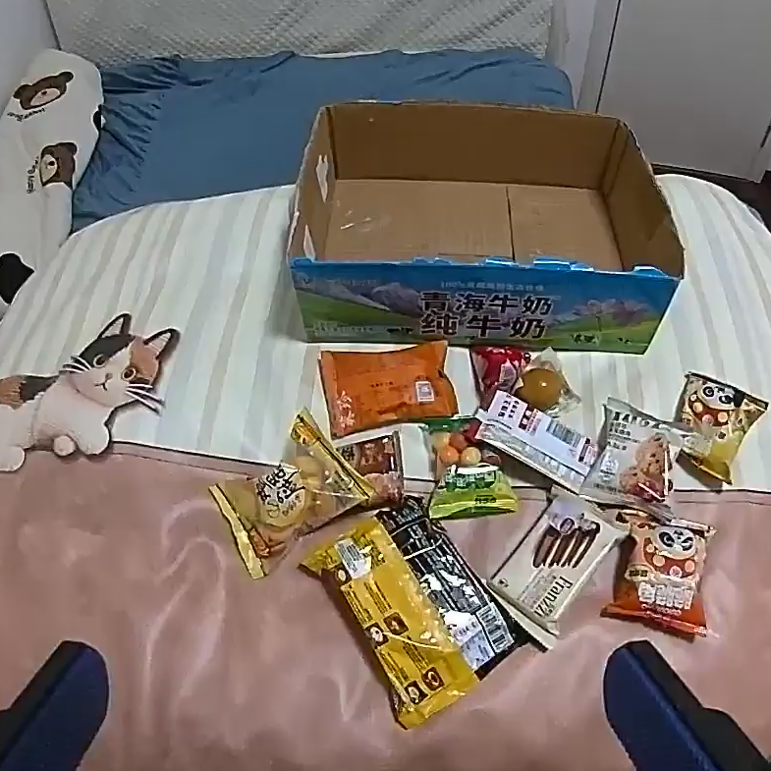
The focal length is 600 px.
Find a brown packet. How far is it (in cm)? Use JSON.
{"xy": [312, 484], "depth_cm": 46.8}
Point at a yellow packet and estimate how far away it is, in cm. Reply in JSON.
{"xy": [427, 675], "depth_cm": 40.6}
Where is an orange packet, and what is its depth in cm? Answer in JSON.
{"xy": [373, 387], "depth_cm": 49.5}
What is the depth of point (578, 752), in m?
0.379
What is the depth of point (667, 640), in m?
0.404
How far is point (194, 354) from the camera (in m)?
0.510
